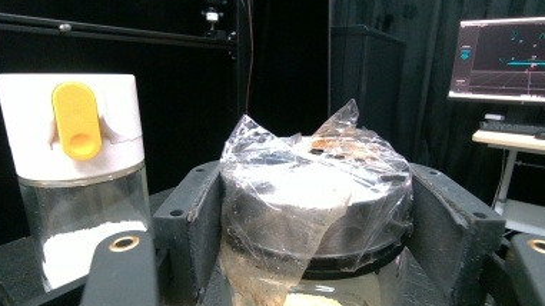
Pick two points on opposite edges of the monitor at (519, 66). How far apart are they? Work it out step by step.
Physical size ~ 35.6 cm
Endpoints: (519, 19), (519, 103)
Size in pixels = 103 - 19 = 84 px
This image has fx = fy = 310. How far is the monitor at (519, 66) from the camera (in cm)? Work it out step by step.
Depth = focal length * physical size / size in pixels = 310 * 35.6 / 84 = 131.4 cm
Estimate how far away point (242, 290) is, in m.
0.067
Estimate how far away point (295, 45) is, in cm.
128.2
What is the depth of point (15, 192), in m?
0.944
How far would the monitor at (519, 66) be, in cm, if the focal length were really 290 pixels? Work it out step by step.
Depth = focal length * physical size / size in pixels = 290 * 35.6 / 84 = 122.9 cm
